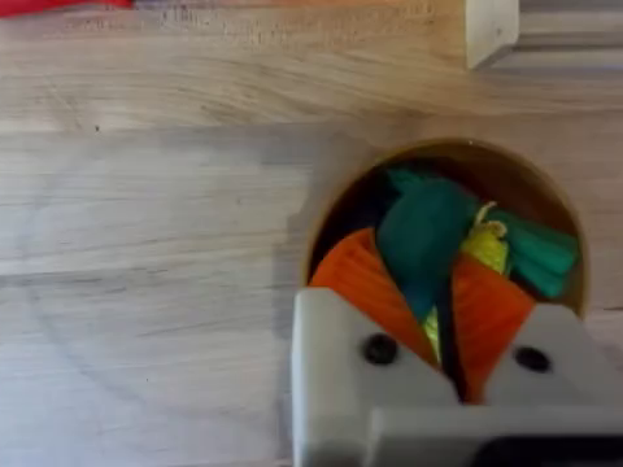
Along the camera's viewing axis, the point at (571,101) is 33 cm out.
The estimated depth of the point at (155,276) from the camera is 31 cm.
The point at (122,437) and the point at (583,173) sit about 36 cm from each other.
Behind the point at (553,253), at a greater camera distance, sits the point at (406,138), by 10 cm.
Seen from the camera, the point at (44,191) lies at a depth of 30 cm.
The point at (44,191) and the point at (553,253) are 30 cm apart.
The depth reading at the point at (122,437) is 31 cm.
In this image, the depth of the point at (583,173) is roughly 33 cm.
